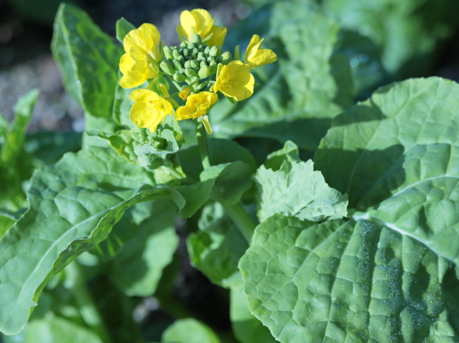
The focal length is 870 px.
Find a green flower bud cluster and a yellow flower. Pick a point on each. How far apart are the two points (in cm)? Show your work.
Green flower bud cluster: pixel (192, 60), depth ≈ 24.2 cm
Yellow flower: pixel (140, 55), depth ≈ 24.4 cm
Gap in the image plane ≈ 1.5 cm
Depth gap = 24.4 - 24.2 = 0.2 cm
Total distance = sqrt(gap in the image plane^2 + depth gap^2) = sqrt(1.5^2 + 0.2^2) = 1.5 cm
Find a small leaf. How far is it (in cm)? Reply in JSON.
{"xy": [86, 59], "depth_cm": 28.6}
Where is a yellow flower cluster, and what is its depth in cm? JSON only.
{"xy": [192, 97], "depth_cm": 23.5}
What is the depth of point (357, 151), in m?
0.278
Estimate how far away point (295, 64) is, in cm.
31.2
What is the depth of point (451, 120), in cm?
27.2
